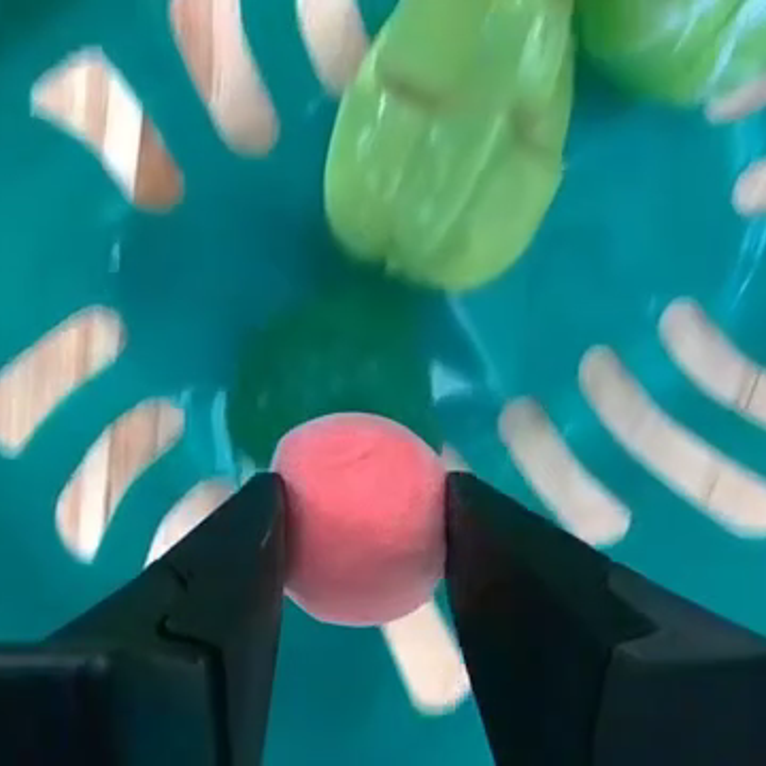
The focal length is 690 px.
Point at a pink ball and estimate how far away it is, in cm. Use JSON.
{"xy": [358, 518], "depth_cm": 9.9}
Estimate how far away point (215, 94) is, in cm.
16.2
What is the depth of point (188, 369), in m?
0.178
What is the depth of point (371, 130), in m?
0.133
